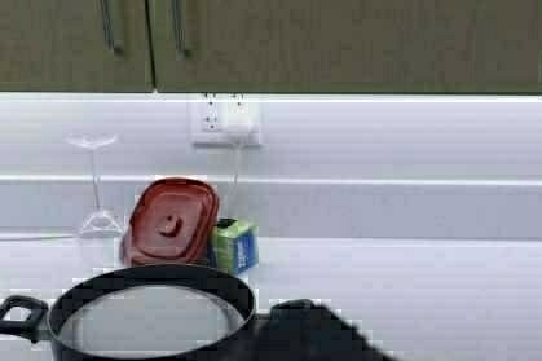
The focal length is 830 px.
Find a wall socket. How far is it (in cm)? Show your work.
Pixel: (214, 111)
Edges: (190, 120), (260, 120)
Span in pixels = 260 - 190 = 70 px
True span ≈ 10.6 cm
Distance from the camera = focal length · true span / span in pixels = 830 · 10.6 / 70 = 125.7 cm
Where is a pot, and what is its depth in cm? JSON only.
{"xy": [183, 306], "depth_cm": 96.1}
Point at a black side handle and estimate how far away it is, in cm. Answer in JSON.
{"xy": [23, 329], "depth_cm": 88.9}
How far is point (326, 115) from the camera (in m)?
1.251
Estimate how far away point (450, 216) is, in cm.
129.6
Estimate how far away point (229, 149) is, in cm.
128.0
